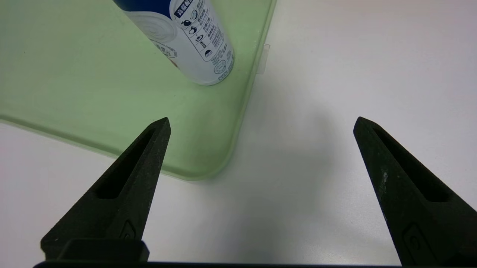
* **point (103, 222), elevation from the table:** 14.2 cm.
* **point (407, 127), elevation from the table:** 0.0 cm.
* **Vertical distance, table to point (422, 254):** 11.9 cm.
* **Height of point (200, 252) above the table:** 0.0 cm.
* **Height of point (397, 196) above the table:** 11.0 cm.
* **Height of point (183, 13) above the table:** 9.3 cm.
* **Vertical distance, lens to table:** 20.1 cm.
